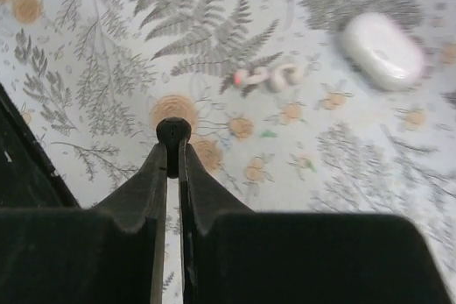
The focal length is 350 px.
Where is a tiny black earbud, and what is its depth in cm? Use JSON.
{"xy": [173, 130], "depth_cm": 15.1}
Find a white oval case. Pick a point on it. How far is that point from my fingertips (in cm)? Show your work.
Where the fingertips would meet: at (173, 151), depth ~ 14.9 cm
White oval case: at (381, 51), depth ~ 25.4 cm
Ahead = object depth - fingertip depth = 25.4 - 14.9 = 10.5 cm
Right of the fingertips ~ 15.3 cm
Down from the fingertips ~ -6.1 cm
Straight-line distance = sqrt(ahead**2 + right**2 + down**2) = sqrt(10.5**2 + 15.3**2 + (-6.1)**2) = 19.5 cm
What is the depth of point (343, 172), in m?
0.274
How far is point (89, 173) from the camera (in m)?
0.305
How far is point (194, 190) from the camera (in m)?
0.092
